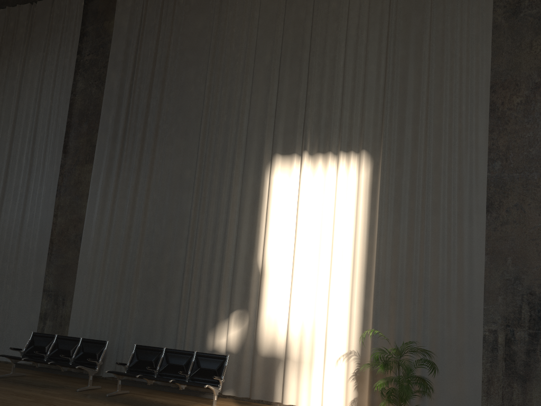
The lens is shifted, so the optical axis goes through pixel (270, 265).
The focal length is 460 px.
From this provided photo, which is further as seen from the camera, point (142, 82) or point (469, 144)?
point (142, 82)

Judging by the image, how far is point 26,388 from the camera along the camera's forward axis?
7.56 meters

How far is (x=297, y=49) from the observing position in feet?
28.3

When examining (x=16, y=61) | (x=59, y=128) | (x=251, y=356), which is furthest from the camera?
(x=16, y=61)

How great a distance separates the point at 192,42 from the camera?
9516 mm

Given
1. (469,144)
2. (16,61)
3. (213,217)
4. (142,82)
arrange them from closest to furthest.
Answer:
(469,144), (213,217), (142,82), (16,61)

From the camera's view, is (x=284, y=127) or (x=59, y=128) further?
(x=59, y=128)

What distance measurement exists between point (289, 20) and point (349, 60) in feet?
4.99

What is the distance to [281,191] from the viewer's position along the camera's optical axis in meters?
8.34

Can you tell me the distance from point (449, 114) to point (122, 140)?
21.0ft

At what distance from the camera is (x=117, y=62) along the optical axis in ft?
33.3

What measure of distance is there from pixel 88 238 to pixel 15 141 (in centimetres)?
342

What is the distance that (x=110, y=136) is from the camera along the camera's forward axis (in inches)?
389

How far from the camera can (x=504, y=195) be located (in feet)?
23.6

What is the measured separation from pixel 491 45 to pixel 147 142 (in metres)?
6.56

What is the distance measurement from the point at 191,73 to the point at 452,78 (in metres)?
5.00

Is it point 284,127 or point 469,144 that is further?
point 284,127

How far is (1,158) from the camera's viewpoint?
36.1ft

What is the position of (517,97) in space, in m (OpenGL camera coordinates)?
(3.90, 2.66, -7.32)

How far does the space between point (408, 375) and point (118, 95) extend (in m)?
8.13

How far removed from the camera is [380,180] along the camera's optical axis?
7.66m

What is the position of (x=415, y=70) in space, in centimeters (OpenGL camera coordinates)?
(243, 328, -779)

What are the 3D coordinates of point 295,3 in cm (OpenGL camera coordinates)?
(48, 497, -880)
